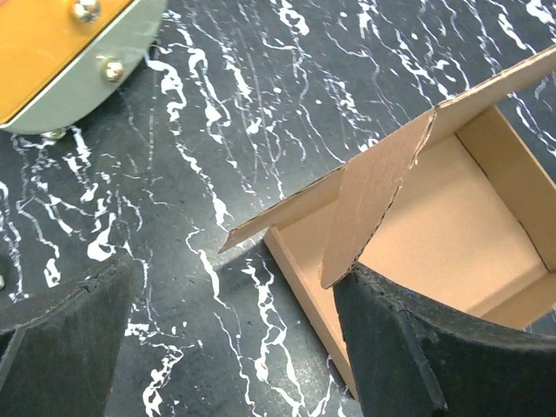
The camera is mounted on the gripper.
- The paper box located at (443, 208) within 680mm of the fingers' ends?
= Yes
